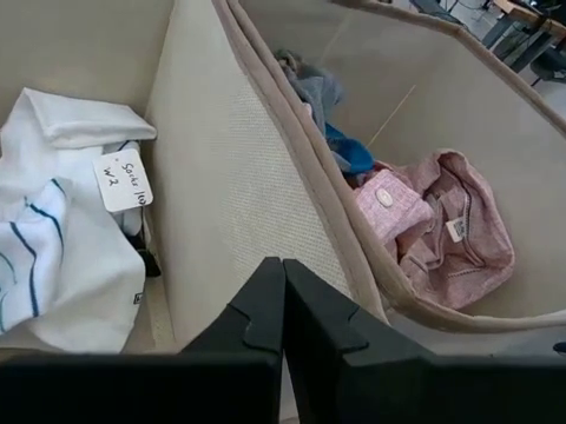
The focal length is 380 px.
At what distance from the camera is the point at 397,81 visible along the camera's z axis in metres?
0.466

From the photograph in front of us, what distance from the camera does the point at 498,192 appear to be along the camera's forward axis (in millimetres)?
393

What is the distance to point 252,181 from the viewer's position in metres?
0.196

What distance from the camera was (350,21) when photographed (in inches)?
15.16

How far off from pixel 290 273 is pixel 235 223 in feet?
0.402

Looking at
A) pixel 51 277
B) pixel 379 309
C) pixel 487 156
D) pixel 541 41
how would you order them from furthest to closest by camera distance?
1. pixel 541 41
2. pixel 487 156
3. pixel 51 277
4. pixel 379 309

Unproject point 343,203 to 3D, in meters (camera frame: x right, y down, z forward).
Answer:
(0.023, -0.003, 0.148)

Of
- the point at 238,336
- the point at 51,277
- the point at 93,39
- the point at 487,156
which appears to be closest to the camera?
the point at 238,336

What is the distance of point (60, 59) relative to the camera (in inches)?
11.56

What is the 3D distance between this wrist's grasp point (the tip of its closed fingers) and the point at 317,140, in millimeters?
78

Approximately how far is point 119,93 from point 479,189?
1.151ft

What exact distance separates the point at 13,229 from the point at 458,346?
24.6 centimetres

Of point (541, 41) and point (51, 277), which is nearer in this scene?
point (51, 277)

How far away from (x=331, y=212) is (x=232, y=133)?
0.316ft

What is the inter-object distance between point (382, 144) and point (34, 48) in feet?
1.337

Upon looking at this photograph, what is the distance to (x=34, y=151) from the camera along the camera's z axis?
27.7 centimetres

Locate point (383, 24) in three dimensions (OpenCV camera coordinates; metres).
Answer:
(0.102, -0.193, 0.400)

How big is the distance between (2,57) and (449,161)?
1.377 ft

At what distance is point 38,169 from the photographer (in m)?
0.270

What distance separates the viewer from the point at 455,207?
395mm

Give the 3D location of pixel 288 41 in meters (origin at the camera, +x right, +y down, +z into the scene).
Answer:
(0.004, -0.169, 0.379)

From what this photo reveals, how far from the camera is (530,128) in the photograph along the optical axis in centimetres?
37.0

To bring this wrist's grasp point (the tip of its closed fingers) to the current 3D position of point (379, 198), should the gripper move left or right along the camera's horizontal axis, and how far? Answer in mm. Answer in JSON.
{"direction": "right", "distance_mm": 65}

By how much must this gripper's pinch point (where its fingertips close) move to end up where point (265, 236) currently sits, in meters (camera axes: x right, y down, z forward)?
(-0.008, -0.007, 0.072)

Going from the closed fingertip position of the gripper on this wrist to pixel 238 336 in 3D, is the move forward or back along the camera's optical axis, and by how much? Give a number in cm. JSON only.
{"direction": "back", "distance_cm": 4.9}

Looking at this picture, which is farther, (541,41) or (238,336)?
(541,41)

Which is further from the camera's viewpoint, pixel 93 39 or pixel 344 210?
pixel 93 39
